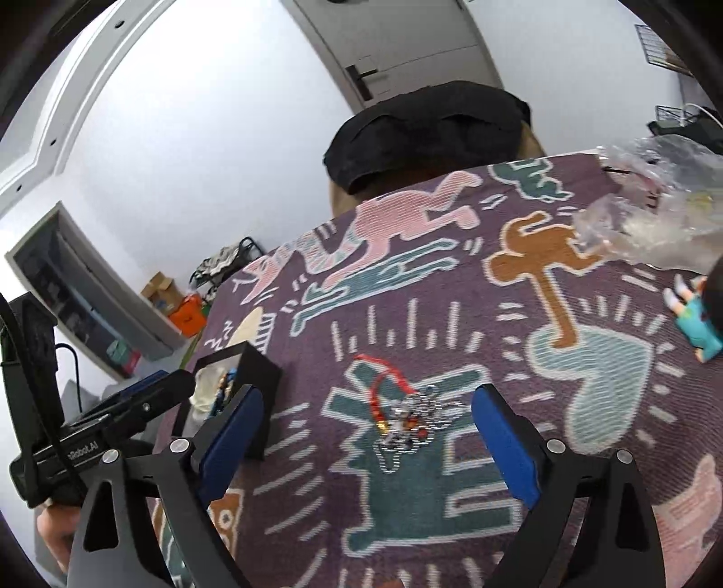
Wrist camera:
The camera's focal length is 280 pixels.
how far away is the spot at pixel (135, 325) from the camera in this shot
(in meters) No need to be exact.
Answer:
Maybe 2.14 meters.
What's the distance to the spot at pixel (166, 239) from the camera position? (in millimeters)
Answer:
1793 millimeters, roughly.
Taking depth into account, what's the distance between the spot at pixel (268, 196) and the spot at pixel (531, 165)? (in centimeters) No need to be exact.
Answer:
Estimated: 165 centimeters.
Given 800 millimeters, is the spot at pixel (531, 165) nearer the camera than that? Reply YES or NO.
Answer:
YES
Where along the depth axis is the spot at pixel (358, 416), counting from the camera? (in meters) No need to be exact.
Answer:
Close to 0.23 meters.
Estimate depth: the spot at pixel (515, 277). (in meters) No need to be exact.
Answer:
Depth: 0.24 meters.
